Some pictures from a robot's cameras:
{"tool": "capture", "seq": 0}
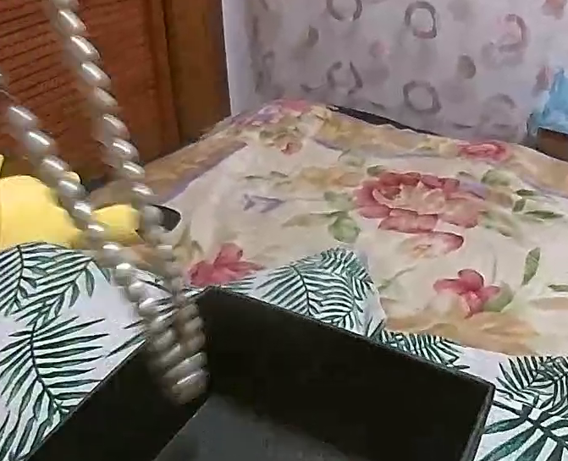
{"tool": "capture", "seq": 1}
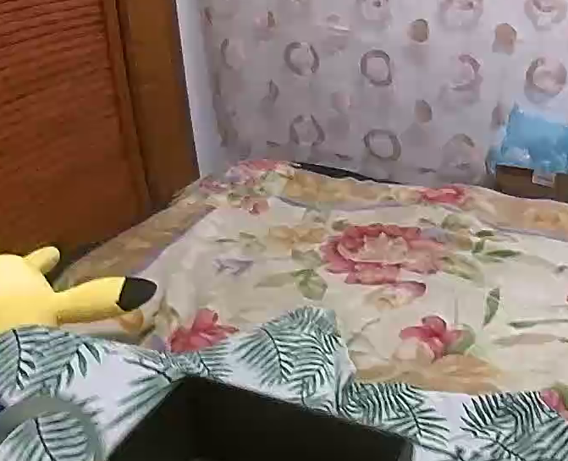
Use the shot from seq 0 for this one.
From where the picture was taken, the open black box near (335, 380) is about twenty centimetres away.
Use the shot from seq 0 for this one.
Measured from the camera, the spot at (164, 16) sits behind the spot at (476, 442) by one hundred twelve centimetres.
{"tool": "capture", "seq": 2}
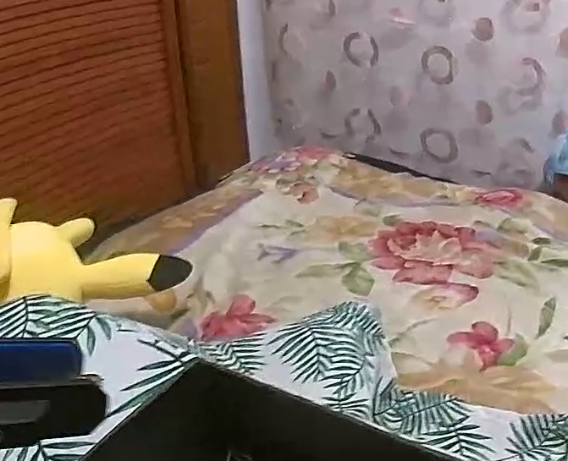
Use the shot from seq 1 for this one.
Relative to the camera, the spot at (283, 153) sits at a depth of two hundred thirty-two centimetres.
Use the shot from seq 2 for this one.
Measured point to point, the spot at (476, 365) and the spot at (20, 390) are sixty-seven centimetres apart.
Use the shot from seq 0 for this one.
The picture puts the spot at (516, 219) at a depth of ninety-five centimetres.
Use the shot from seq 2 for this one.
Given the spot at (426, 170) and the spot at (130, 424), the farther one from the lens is the spot at (426, 170).
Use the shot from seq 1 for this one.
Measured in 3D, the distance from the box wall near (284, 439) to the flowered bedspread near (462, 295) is seventy-five centimetres.
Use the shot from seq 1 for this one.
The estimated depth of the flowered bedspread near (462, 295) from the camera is ninety-one centimetres.
